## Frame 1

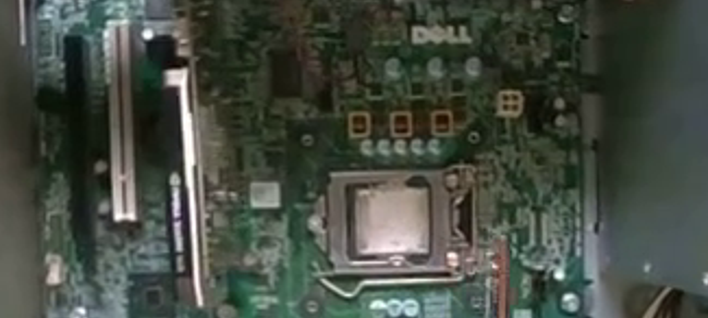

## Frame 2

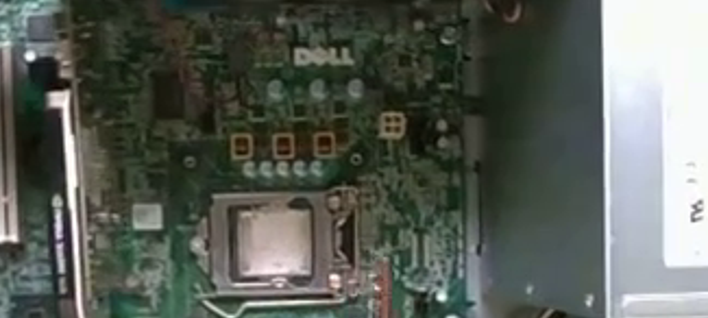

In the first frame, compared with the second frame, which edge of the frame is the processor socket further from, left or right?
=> left
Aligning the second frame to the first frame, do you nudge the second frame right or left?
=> right
